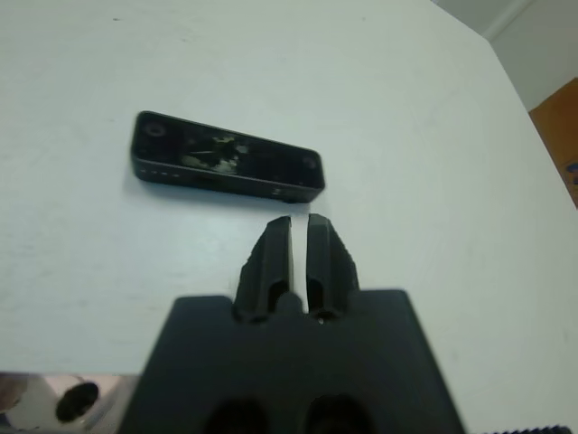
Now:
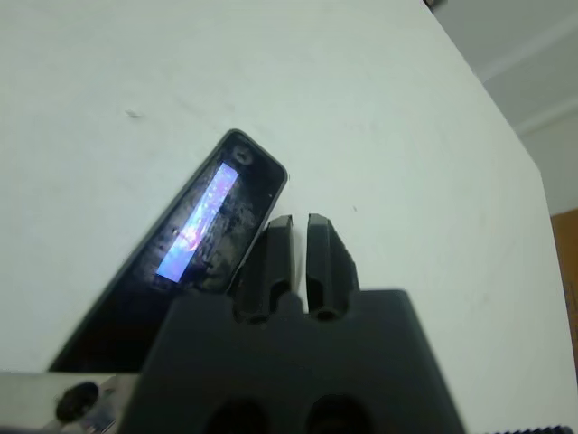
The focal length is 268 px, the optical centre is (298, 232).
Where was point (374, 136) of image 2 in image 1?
[287, 18]
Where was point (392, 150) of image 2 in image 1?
[307, 26]
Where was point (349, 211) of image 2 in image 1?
[275, 61]
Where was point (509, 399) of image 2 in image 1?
[472, 184]
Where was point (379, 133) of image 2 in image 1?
[292, 16]
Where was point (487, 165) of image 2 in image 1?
[415, 36]
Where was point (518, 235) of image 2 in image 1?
[464, 84]
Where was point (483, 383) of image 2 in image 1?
[437, 170]
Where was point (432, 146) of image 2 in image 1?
[348, 24]
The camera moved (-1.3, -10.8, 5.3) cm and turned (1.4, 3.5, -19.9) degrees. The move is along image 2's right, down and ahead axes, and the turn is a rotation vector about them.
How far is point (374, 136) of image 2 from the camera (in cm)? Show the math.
Same point in image 1: (287, 18)
Lens distortion: small
With the camera's turn undone = (287, 18) rotated by (-1.4, -3.5, 19.9) degrees = (342, 35)
Parallax in y = 35 - 136 = -101 px
Pixels from centre = 35 - 232 = -197 px
Depth = (focal length * move down - pixels from centre * move ahead) / parallax = (268 * (-10.8) - (-197) * 5.3) / (-101) = (-2894.4 - (-1044.1)) / (-101) = -1850.3 / (-101) = 18.3 cm
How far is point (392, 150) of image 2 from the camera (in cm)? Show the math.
Same point in image 1: (307, 26)
Lens distortion: small
With the camera's turn undone = (307, 26) rotated by (-1.4, -3.5, 19.9) degrees = (358, 50)
Parallax in y = 50 - 150 = -100 px
Pixels from centre = 50 - 232 = -182 px
Depth = (focal length * move down - pixels from centre * move ahead) / parallax = (268 * (-10.8) - (-182) * 5.3) / (-100) = (-2894.4 - (-964.6)) / (-100) = -1929.8 / (-100) = 19.3 cm
